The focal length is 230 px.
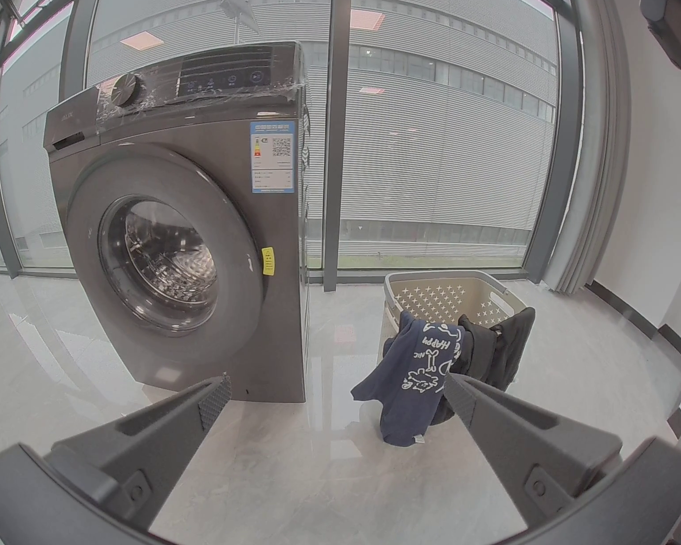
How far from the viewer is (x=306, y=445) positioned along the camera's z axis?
526mm

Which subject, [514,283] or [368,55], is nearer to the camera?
[368,55]

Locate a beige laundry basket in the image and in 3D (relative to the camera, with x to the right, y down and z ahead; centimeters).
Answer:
[438, 292], at (31.8, 6.6, 71.7)

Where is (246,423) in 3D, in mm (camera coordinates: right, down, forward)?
(-263, 433, 559)

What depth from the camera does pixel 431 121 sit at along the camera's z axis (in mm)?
996

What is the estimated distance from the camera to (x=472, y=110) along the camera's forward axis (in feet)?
3.191

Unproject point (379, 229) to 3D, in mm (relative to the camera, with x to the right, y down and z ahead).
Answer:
(214, -236, 1244)

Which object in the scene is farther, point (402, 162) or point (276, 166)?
point (402, 162)

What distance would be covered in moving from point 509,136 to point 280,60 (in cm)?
143.8

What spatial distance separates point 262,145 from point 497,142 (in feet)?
4.566

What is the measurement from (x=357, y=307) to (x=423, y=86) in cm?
115.0

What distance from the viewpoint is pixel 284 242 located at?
387 millimetres

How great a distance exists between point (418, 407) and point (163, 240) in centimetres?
67.7

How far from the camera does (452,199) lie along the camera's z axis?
1.207 meters

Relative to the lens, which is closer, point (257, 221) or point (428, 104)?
point (257, 221)

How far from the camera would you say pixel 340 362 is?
0.795 meters

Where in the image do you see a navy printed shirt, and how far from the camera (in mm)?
(407, 370), 453 mm

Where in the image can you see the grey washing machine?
(182,234)

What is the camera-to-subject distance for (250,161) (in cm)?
31.5

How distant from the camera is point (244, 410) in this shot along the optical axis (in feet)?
1.954
